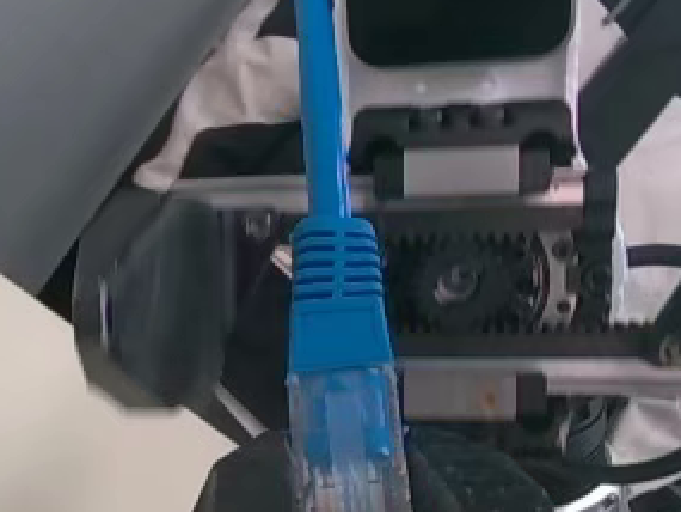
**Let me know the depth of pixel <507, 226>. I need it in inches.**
6.7

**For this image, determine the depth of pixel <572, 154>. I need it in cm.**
17.6

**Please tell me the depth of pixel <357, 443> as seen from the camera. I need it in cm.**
9.5

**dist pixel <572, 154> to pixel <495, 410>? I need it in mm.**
48

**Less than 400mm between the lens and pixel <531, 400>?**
yes

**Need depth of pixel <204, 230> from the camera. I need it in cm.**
16.5

